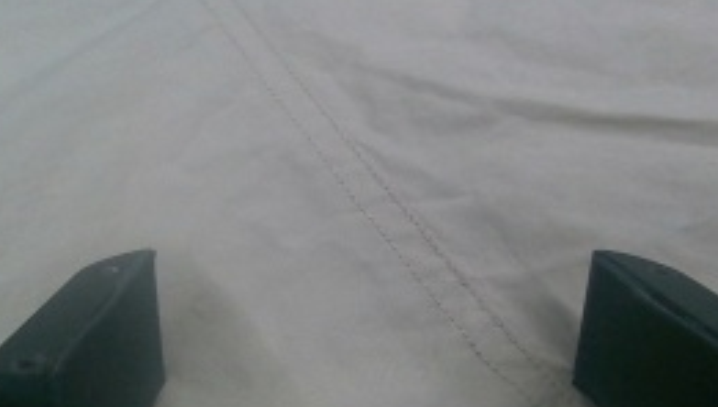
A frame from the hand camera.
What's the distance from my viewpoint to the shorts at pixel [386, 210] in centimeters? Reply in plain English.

As far as I can tell, the shorts at pixel [386, 210] are 12.5 cm from the camera.

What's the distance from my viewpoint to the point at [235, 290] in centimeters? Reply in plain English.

As far as I can tell, the point at [235, 290] is 10.9 cm from the camera.

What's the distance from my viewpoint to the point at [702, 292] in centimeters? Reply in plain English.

As far as I can tell, the point at [702, 292] is 7.8 cm from the camera.

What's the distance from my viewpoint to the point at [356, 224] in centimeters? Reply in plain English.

As far as I can tell, the point at [356, 224] is 12.3 cm from the camera.

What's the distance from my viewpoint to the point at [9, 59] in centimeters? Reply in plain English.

As far as I can tell, the point at [9, 59] is 14.4 cm from the camera.

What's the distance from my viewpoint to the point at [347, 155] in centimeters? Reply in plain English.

As far as I can tell, the point at [347, 155] is 13.3 cm from the camera.

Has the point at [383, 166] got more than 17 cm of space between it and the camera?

no

